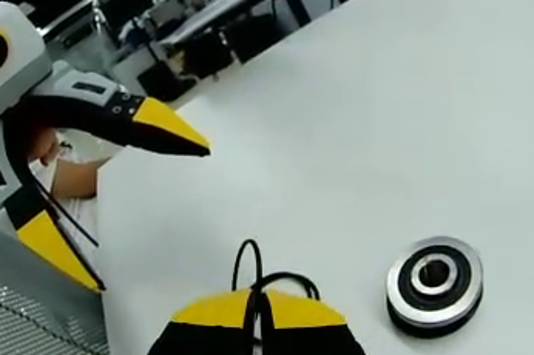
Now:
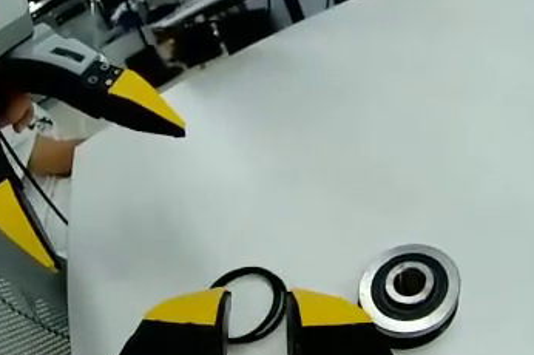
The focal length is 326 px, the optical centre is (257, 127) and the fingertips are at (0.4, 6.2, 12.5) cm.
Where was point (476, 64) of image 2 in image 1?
[481, 51]
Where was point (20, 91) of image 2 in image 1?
[45, 126]
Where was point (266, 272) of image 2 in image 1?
[295, 275]
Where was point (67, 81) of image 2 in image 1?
[90, 113]
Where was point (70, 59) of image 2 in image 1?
[91, 92]
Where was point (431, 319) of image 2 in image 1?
[455, 308]
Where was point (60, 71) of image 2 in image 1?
[83, 104]
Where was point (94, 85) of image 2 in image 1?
[118, 115]
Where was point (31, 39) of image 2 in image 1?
[51, 76]
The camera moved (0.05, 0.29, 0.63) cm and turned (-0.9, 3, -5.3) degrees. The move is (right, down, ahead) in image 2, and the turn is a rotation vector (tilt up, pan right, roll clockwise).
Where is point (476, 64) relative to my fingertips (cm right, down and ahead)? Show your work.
Match in image 1: (481, 51)
Lens distortion: too large to triangulate
Estimated depth ≈ 25.4 cm
Right of the camera ≈ 20.7 cm
Down from the camera ≈ -6.0 cm
Offset = (right, down, depth) - fingertips = (20.7, -6.0, 25.4) - (0.4, 6.2, 12.5) = (20.3, -12.2, 12.9) cm
Would closing now pinch that exact spot? no
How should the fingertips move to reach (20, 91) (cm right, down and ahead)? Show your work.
Match in image 1: (45, 126)
Lens distortion: too large to triangulate
Estimated depth ≈ 18.3 cm
Right of the camera ≈ -16.5 cm
Down from the camera ≈ -2.5 cm
Offset = (right, down, depth) - fingertips = (-16.5, -2.5, 18.3) - (0.4, 6.2, 12.5) = (-16.9, -8.7, 5.8) cm
Would closing now pinch that exact spot? no
